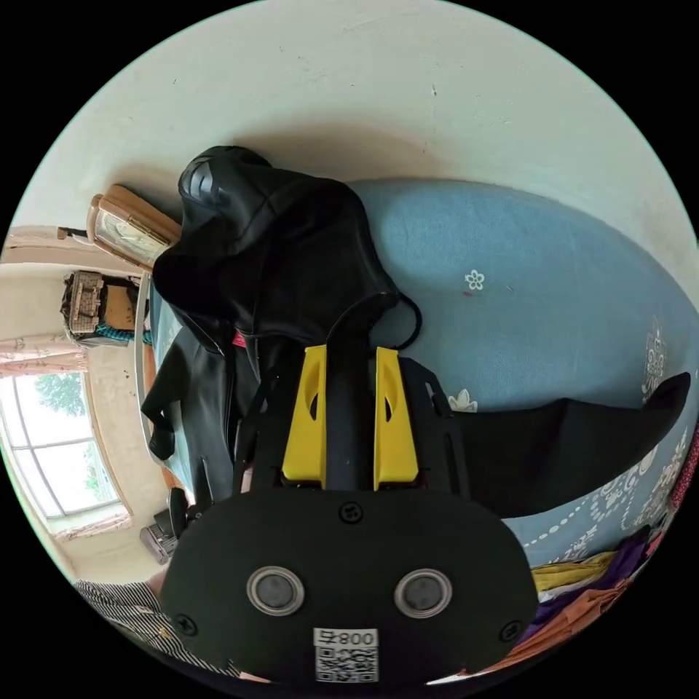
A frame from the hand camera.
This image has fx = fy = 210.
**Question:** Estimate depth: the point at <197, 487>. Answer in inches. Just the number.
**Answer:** 21.2

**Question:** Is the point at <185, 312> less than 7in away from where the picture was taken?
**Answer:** no

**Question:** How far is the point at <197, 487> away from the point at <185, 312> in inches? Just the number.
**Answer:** 24.7

